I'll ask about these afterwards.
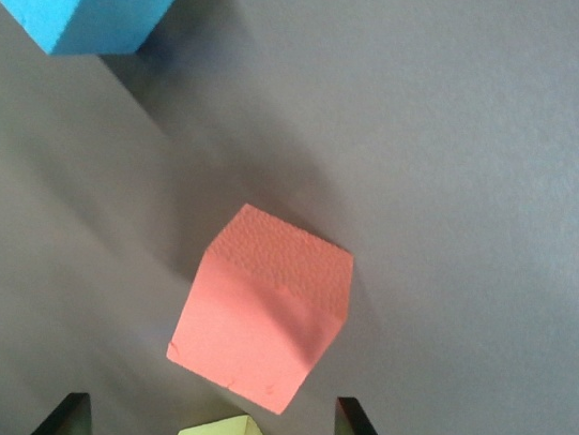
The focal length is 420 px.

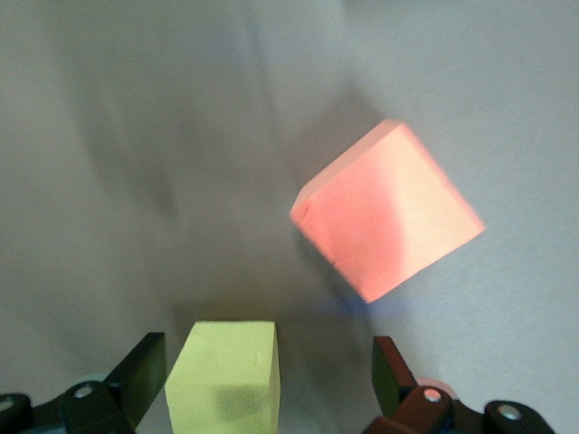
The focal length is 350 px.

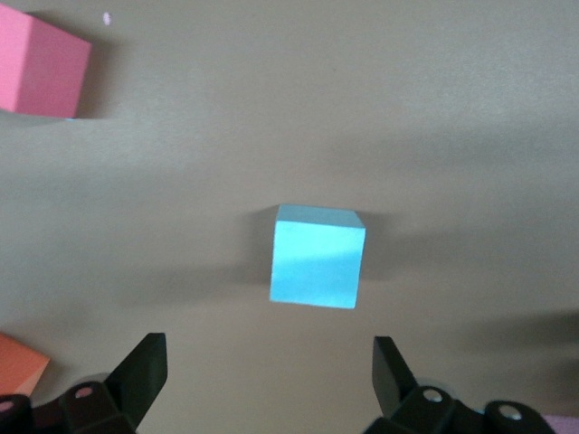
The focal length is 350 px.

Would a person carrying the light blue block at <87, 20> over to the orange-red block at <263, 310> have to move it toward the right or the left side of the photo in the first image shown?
right

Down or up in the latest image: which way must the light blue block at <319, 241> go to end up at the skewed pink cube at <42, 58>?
up

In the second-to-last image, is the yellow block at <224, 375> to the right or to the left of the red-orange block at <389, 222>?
left

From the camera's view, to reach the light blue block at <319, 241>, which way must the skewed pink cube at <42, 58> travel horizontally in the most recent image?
right

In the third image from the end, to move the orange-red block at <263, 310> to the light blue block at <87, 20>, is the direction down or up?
up

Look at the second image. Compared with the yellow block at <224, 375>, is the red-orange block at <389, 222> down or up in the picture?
up

